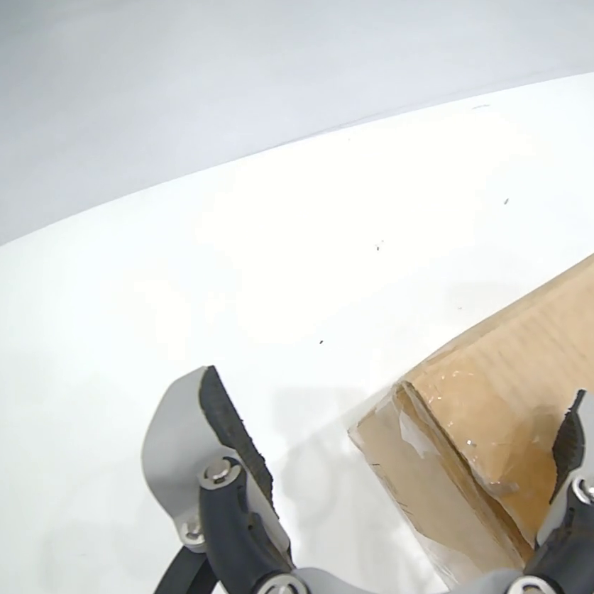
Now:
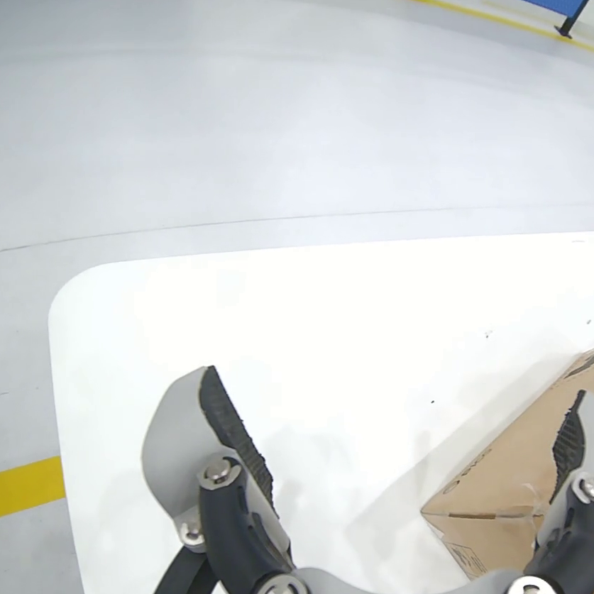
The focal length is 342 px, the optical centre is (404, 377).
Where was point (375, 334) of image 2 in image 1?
[233, 280]
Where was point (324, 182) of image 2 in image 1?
[216, 123]
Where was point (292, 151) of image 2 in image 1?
[171, 98]
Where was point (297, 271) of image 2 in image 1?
[117, 230]
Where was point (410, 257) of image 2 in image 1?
[262, 175]
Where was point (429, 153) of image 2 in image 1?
[328, 58]
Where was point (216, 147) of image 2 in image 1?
[85, 119]
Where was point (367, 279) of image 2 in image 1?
[211, 216]
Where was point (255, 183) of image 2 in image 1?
[139, 147]
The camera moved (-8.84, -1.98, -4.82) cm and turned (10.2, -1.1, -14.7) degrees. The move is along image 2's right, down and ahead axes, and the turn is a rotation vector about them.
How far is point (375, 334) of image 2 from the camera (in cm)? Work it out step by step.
Match in image 1: (233, 280)
Lens distortion: small
With the camera's turn undone = (233, 280) rotated by (-10.2, 1.1, 14.7) degrees = (269, 306)
Shift in x = 269 - 375 = -106 px
Pixels from centre = 269 - 404 = -135 px
Depth = (focal length · move right - pixels from centre · move ahead) / shift = (342 · (-8.84) - (-135) · (-4.82)) / (-106) = (-3023.28 - 650.7) / (-106) = -3673.98 / (-106) = 34.7 cm
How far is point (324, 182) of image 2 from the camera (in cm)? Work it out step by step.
Match in image 1: (216, 123)
Lens distortion: too large to triangulate
Depth by eye ≈ 126.5 cm
